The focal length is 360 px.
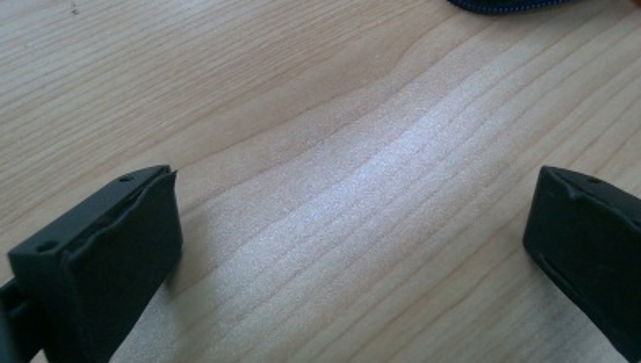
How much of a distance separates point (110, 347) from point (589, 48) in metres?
0.17

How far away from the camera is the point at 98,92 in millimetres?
117

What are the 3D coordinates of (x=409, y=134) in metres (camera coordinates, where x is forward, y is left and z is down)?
(0.110, -0.028, -0.014)

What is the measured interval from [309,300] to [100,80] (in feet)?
0.32

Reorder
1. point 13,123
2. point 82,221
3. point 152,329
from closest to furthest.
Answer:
point 82,221
point 152,329
point 13,123

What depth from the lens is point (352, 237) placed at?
9.7 cm

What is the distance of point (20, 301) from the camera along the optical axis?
5.8cm

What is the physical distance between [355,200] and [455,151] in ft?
0.11

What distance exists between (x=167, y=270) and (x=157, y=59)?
7.4 cm

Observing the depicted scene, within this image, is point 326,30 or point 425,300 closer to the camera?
point 425,300

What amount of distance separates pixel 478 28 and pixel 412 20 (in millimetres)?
24

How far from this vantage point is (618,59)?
12.0 centimetres

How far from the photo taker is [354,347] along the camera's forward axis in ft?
0.28

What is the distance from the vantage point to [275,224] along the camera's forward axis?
0.326ft

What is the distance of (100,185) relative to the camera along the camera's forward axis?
0.10 metres

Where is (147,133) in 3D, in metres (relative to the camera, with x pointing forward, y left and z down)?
(0.111, 0.053, -0.015)

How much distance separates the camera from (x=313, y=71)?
12.0cm

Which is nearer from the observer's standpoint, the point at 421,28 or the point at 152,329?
the point at 152,329

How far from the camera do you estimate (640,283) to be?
57 millimetres

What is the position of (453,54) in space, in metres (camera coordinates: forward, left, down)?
(0.122, -0.046, -0.044)

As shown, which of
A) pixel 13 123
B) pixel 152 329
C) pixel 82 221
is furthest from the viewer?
pixel 13 123

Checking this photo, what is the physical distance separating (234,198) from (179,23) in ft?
0.23

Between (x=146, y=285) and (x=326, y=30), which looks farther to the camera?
(x=326, y=30)
